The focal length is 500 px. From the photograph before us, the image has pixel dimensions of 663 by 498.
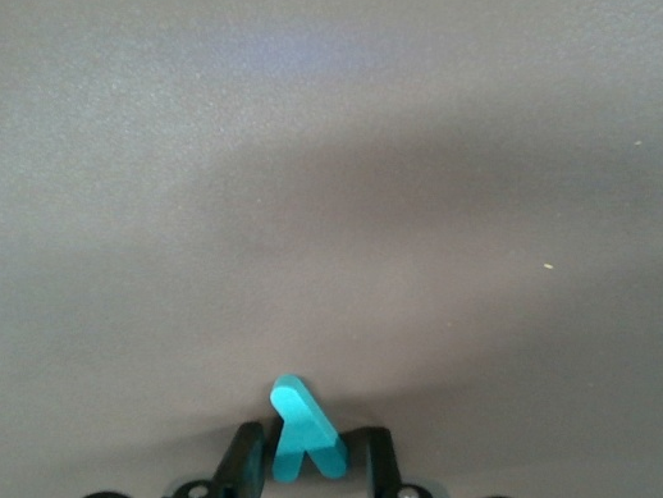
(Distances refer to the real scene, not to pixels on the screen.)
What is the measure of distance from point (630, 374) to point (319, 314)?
0.10 metres

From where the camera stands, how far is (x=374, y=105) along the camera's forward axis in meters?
0.13

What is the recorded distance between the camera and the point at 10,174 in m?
0.14

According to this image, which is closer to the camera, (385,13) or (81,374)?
(385,13)

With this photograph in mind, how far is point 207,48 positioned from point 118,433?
0.12 meters

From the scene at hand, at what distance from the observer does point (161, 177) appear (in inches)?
5.53

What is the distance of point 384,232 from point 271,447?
0.252 feet

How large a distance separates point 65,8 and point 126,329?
3.49 inches

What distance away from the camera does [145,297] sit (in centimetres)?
14.7

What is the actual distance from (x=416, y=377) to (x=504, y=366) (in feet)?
0.09

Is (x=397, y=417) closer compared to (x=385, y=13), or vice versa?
(x=385, y=13)

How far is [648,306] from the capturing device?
139 millimetres

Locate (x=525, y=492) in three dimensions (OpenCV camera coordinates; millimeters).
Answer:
(63, 79, 153)

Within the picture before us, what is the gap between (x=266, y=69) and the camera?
13.3 cm

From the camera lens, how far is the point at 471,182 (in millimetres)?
135

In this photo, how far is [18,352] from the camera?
6.03 inches

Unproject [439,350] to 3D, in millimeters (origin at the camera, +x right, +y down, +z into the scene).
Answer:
(32, 30, 145)

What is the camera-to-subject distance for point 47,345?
152mm

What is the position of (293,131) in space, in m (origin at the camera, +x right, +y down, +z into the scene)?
(-0.010, -0.032, 0.136)

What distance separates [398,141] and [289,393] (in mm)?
77
